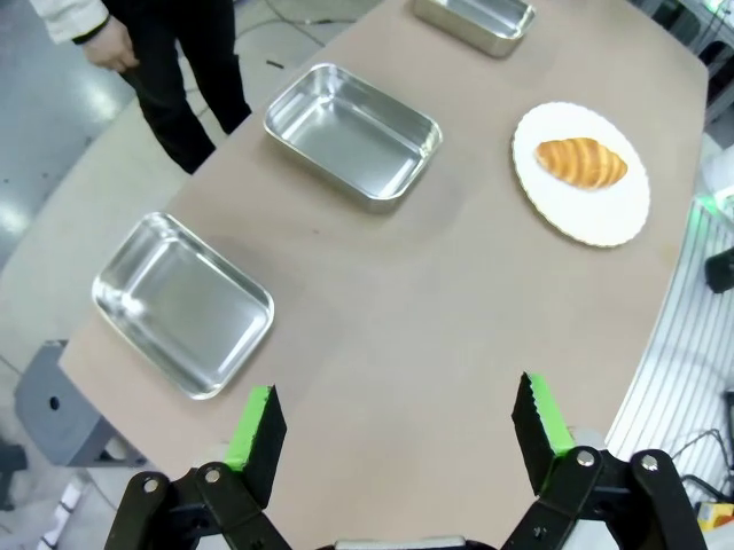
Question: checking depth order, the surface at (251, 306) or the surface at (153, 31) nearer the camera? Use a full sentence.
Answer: Weighing the surface at (251, 306) against the surface at (153, 31) for camera distance, the nearer is the surface at (251, 306).

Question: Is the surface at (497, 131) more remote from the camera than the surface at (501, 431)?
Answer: yes

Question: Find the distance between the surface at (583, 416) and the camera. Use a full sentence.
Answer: The depth of the surface at (583, 416) is 43.1 cm.

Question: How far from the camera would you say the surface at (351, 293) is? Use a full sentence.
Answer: The distance from the camera to the surface at (351, 293) comes out to 45.0 cm.

